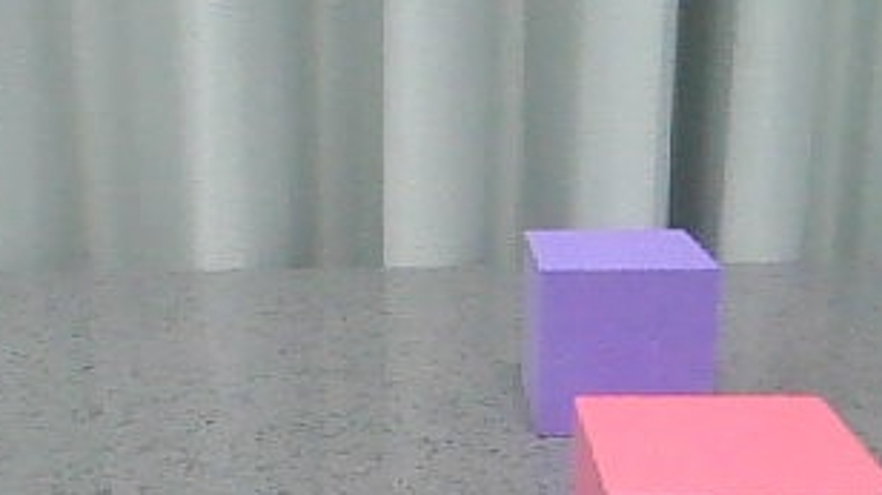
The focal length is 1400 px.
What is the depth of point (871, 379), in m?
0.54
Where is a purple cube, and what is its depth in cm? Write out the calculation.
Position in the image: (622, 301)
Edge pixels: (528, 331), (717, 331)
Span in the image = 717 − 528 = 189 px
Physical span ≈ 6.4 cm
Distance from the camera = focal length × physical span ÷ span in the image = 1400 × 6.4 ÷ 189 = 47.4 cm
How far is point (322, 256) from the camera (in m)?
0.75
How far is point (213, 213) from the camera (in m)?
0.71
